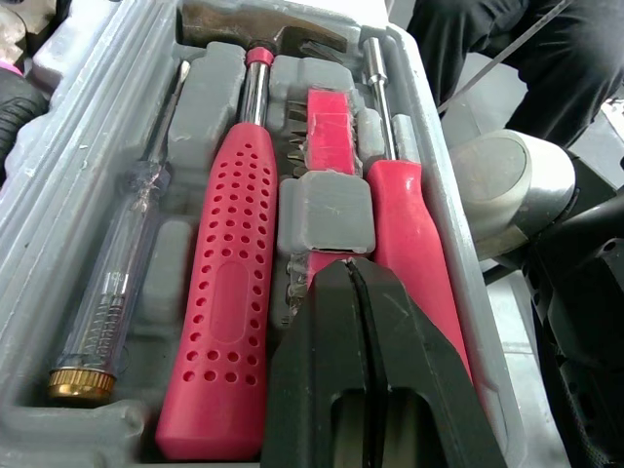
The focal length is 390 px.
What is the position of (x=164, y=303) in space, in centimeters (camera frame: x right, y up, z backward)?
(-3.6, -1.7, -9.4)

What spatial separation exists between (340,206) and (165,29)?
0.337 feet

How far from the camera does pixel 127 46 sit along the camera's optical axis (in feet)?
0.45

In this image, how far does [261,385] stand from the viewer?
0.08 metres

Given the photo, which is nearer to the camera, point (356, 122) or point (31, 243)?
point (31, 243)

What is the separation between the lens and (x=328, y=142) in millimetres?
132

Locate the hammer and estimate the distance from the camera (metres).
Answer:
[230,293], 0.090 metres

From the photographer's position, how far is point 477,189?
10.38 inches

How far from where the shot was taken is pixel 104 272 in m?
0.09

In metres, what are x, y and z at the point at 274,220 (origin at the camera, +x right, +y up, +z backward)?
(-0.011, 0.004, -0.112)

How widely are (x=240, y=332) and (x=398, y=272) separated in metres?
0.04

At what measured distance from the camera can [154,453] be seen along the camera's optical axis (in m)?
0.08

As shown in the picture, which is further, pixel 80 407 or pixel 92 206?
pixel 92 206

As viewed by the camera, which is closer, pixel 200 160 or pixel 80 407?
pixel 80 407

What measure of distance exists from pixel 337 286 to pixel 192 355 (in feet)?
0.11

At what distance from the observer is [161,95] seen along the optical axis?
13.0 cm

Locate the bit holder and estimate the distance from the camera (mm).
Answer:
[328, 210], 111 mm

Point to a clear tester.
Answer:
[112, 293]

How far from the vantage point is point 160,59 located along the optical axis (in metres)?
0.14

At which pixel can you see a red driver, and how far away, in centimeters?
[415,223], 11.5 centimeters
